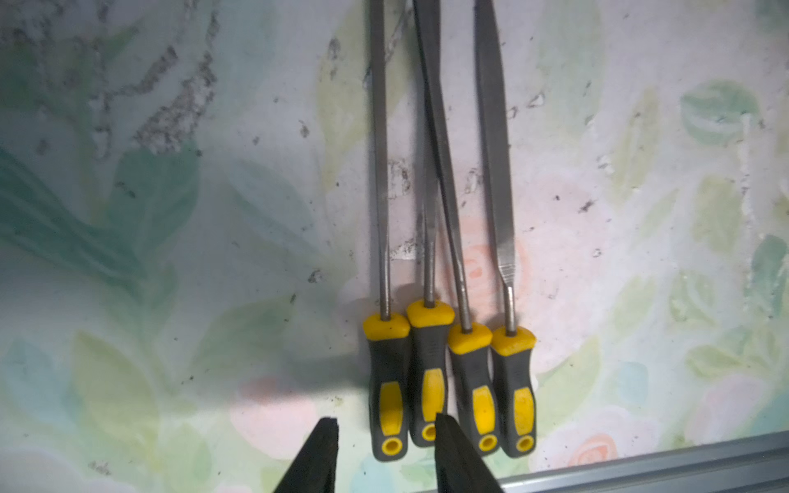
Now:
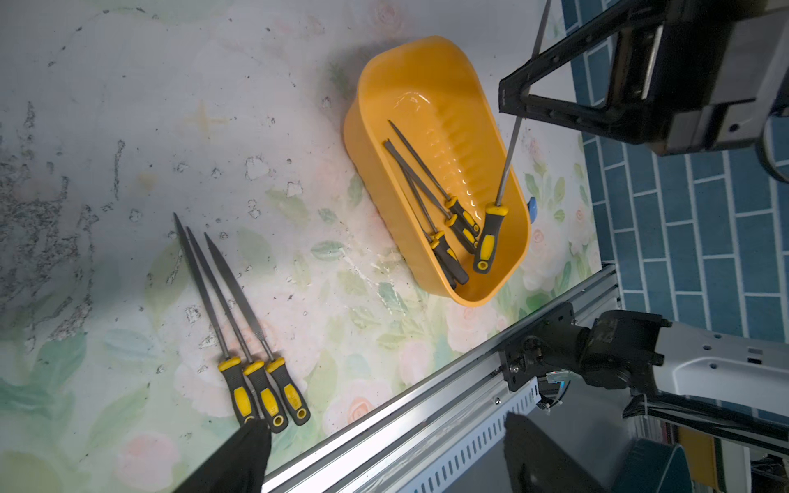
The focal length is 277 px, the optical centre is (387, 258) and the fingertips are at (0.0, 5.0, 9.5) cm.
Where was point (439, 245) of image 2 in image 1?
out of view
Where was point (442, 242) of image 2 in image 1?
out of view
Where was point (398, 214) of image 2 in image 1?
out of view
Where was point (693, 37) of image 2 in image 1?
out of view
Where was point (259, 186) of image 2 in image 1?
out of view
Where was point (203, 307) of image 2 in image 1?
[418, 170]
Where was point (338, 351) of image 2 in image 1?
[614, 349]
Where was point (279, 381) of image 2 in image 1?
[508, 375]
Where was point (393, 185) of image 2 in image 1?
out of view
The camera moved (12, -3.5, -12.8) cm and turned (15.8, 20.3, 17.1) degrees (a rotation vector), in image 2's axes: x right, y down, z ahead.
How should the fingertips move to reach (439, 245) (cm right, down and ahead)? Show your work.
Match in image 1: out of view, so can't triangulate
Depth ~ 32.4 cm
Right of the camera = (x - centre x) * depth / focal length = (439 - 387) * 32.4 / 277 = 6.1 cm
Down from the camera = (y - centre y) * depth / focal length = (245 - 258) * 32.4 / 277 = -1.5 cm
Offset = (right, down, depth) - fingertips = (6.1, -1.5, 32.4) - (0.0, 5.0, 9.5) = (6.1, -6.5, 22.9) cm
Between the fingers? no
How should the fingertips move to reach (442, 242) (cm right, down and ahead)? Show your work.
Match in image 1: out of view, so can't triangulate
Depth ~ 33.2 cm
Right of the camera = (x - centre x) * depth / focal length = (442 - 387) * 33.2 / 277 = 6.6 cm
Down from the camera = (y - centre y) * depth / focal length = (242 - 258) * 33.2 / 277 = -1.9 cm
Offset = (right, down, depth) - fingertips = (6.6, -1.9, 33.2) - (0.0, 5.0, 9.5) = (6.6, -6.9, 23.7) cm
Between the fingers? no
